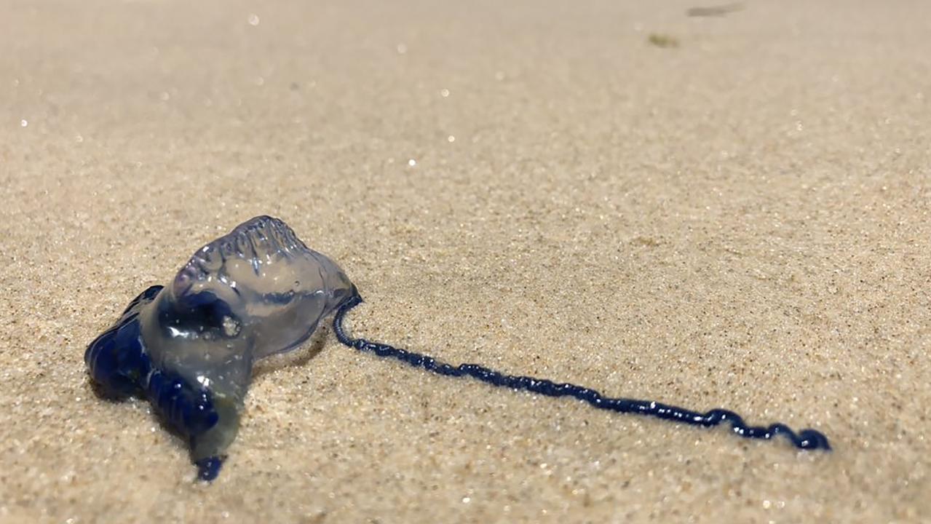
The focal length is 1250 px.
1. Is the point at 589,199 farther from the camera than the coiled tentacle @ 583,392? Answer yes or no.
Yes
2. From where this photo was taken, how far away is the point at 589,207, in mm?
Around 258 mm.
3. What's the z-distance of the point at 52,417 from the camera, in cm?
Roughly 19.6 cm from the viewpoint.
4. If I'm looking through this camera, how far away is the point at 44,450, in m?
Somewhere near 0.190 m.
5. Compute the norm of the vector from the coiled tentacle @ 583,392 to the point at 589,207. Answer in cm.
Somewhere around 6.7 cm.
